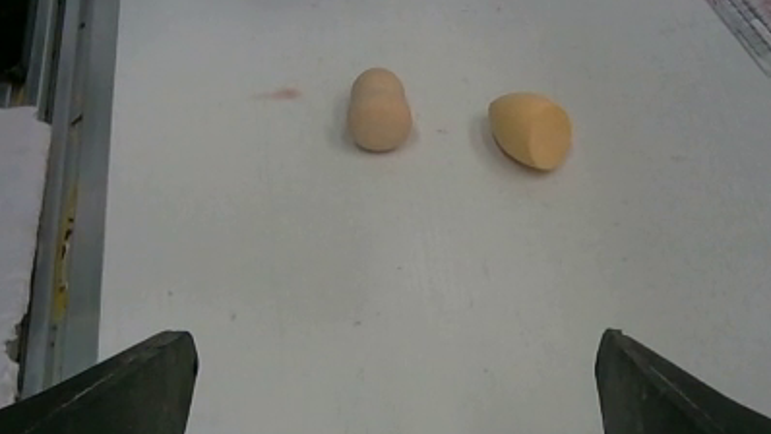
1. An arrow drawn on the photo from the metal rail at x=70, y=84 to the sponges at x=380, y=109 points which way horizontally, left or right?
right
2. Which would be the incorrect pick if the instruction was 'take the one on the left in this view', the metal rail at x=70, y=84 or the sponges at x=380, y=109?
the sponges
